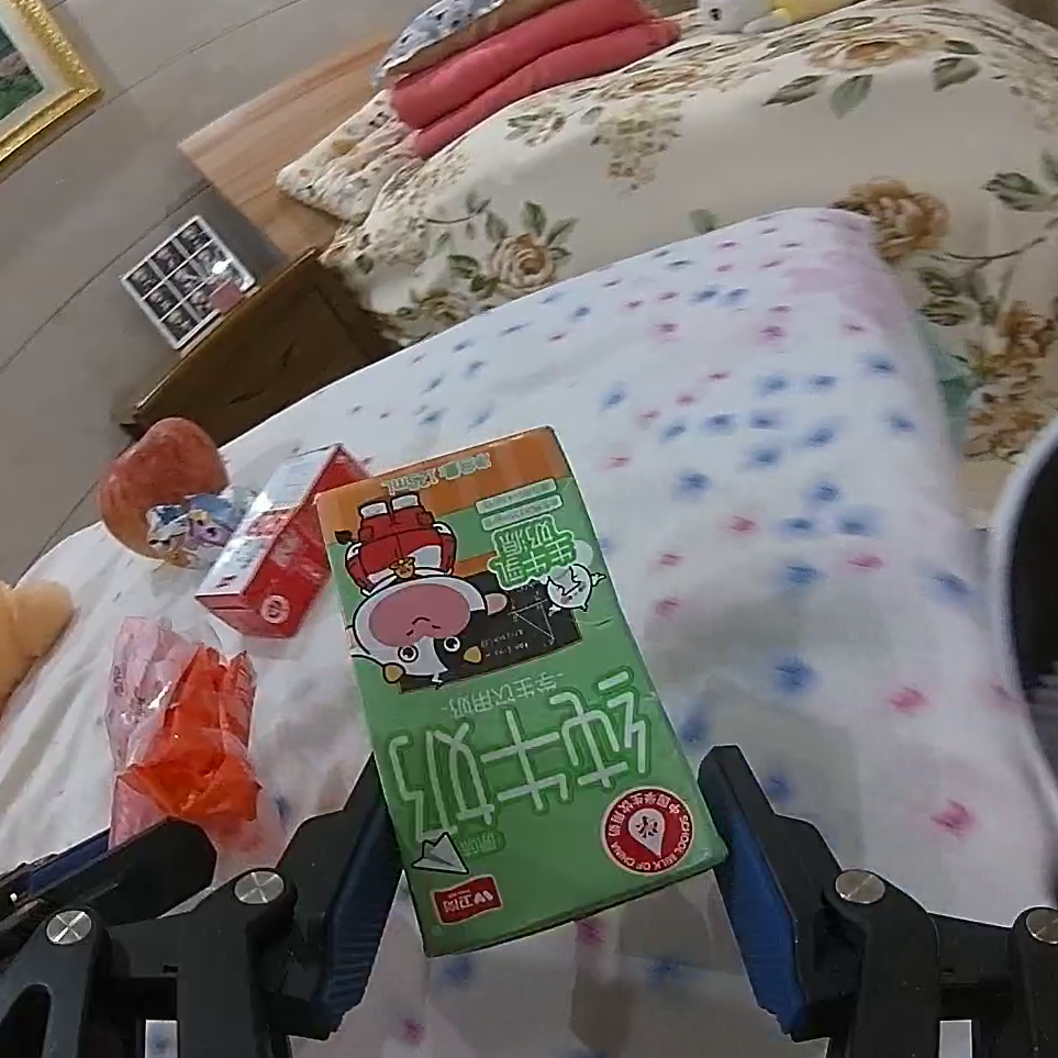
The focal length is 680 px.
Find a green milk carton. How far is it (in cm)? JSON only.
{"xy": [535, 772], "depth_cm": 9.9}
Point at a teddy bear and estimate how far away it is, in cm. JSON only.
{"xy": [17, 619], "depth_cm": 44.1}
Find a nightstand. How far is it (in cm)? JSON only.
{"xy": [297, 332], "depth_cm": 128.8}
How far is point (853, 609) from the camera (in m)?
0.15
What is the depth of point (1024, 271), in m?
0.54
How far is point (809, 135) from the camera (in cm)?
62.6
